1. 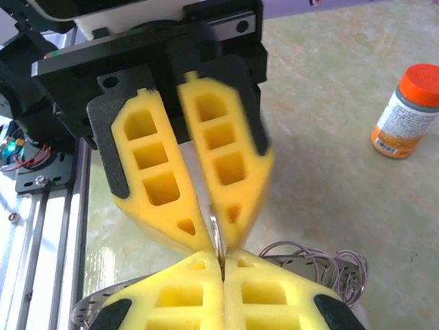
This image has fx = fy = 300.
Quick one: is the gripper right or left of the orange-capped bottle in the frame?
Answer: left
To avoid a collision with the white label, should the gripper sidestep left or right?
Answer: left
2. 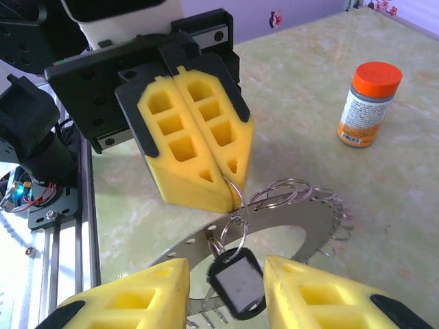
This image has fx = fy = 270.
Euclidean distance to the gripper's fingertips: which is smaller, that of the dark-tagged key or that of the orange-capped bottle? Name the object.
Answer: the dark-tagged key
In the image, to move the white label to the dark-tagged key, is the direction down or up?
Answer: down
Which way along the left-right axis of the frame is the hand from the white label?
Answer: left
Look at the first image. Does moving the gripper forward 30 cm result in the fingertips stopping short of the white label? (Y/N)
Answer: N
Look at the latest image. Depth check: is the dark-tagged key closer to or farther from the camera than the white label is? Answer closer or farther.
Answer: closer
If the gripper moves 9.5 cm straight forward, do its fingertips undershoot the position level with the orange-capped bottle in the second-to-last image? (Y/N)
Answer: Y
